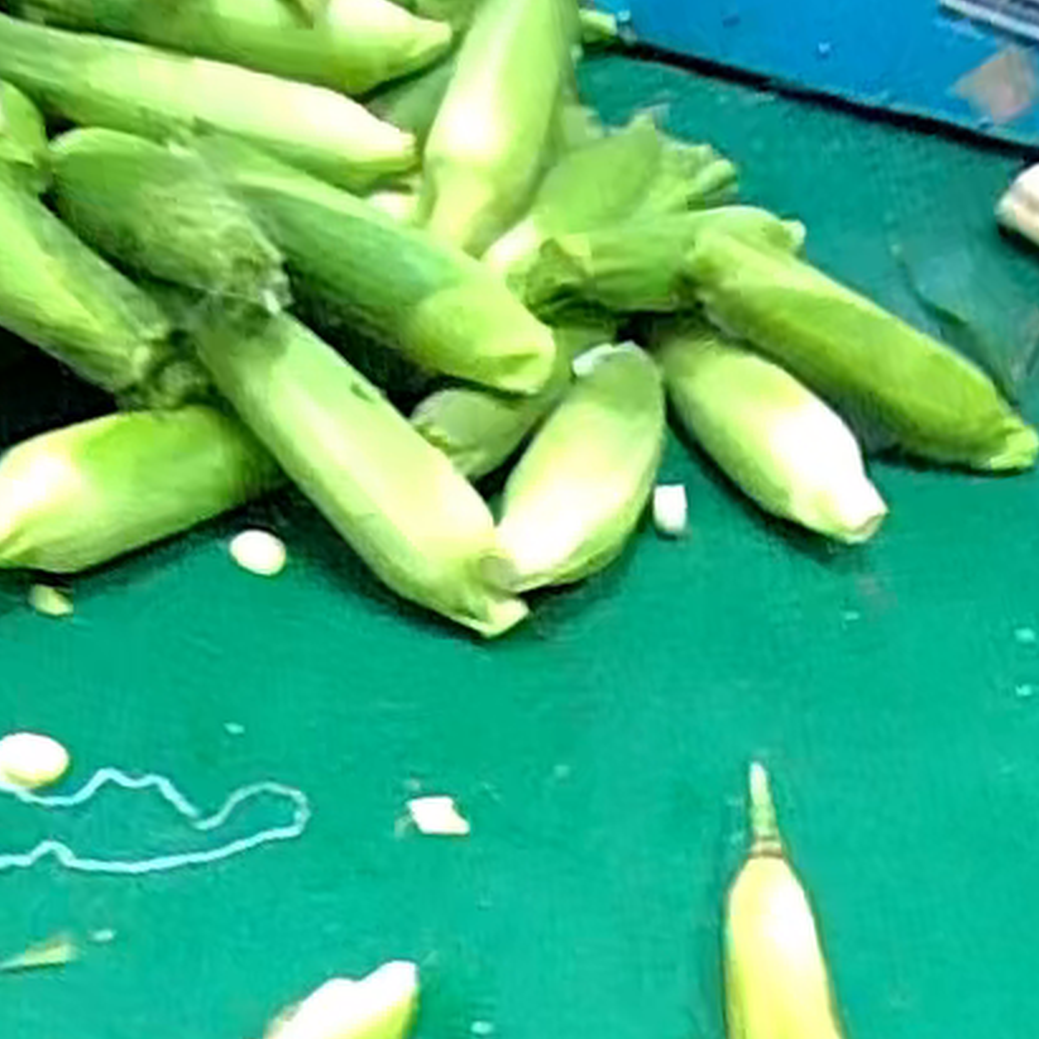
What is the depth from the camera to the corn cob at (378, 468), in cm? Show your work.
Edge pixels: (209, 301), (504, 633)
Actual span parallel to the image plane: about 20.1 cm
Span in the image = sqrt((504 - 209)^2 + (633 - 301)^2) = 444 px
Focal length: about 1520 px
Depth = focal length * actual span / span in the image = 1520 * 20.1 / 444 = 68.8 cm
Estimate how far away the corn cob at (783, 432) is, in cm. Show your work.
Edge pixels: (665, 327), (872, 535)
Actual span parallel to the image plane: about 15.2 cm
Span in the image = sqrt((872 - 665)^2 + (535 - 327)^2) = 293 px
Depth = focal length * actual span / span in the image = 1520 * 15.2 / 293 = 78.9 cm
